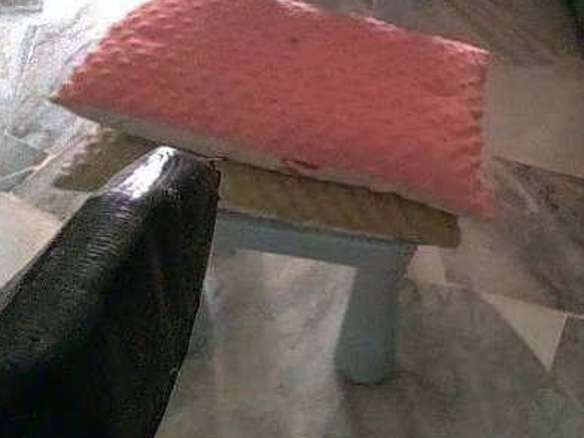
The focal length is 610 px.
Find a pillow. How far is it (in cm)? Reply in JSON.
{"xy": [289, 84], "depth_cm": 60.3}
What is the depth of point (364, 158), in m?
0.572
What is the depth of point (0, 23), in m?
1.286
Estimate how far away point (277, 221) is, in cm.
61.4
